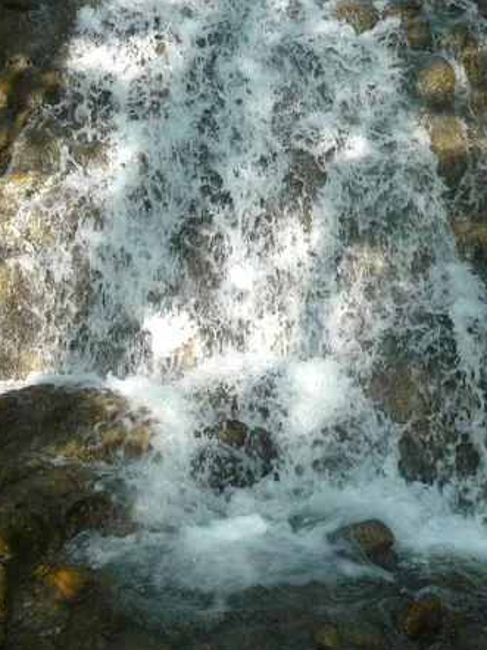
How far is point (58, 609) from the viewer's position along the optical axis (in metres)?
3.67

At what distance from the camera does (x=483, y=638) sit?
357cm

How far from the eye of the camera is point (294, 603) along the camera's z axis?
3.89 metres

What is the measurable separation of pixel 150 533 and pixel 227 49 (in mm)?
6148

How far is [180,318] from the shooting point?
657 cm

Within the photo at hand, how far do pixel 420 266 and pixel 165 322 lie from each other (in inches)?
101

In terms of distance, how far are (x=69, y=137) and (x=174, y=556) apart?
5091mm

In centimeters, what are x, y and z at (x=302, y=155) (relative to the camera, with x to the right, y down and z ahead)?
(65, -186, 719)

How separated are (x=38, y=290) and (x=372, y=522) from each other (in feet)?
13.0

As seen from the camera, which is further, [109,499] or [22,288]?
[22,288]

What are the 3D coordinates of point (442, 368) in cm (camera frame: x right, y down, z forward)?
(171, 37, 571)

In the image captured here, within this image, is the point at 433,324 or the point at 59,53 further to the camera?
the point at 59,53

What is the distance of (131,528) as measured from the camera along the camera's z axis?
4.53 meters

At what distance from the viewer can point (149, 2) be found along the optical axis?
869 centimetres

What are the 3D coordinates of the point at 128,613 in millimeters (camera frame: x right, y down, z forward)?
(-632, 1590, 3714)

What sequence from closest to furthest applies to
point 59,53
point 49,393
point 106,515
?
point 106,515 → point 49,393 → point 59,53

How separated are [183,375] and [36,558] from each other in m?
2.38

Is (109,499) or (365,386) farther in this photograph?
(365,386)

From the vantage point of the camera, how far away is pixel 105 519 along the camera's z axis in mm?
4542

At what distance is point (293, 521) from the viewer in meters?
4.81

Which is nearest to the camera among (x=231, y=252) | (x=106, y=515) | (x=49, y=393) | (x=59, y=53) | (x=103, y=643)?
(x=103, y=643)

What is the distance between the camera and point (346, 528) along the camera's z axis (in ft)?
15.0

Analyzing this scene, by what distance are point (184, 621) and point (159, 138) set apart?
5.40 metres
